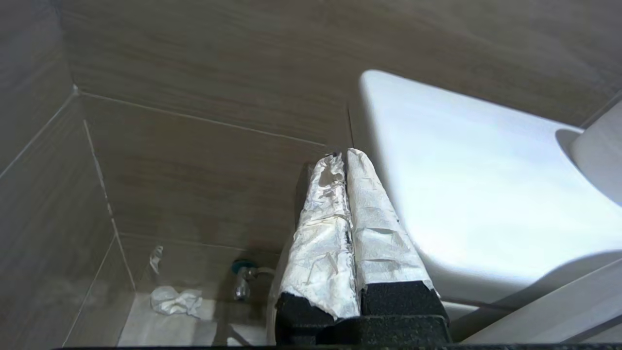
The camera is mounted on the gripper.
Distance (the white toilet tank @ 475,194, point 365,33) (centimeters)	24.3
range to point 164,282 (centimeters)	72.2
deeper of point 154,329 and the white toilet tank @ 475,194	point 154,329
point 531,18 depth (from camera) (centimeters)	34.5
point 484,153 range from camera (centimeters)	20.2
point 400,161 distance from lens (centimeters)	18.1
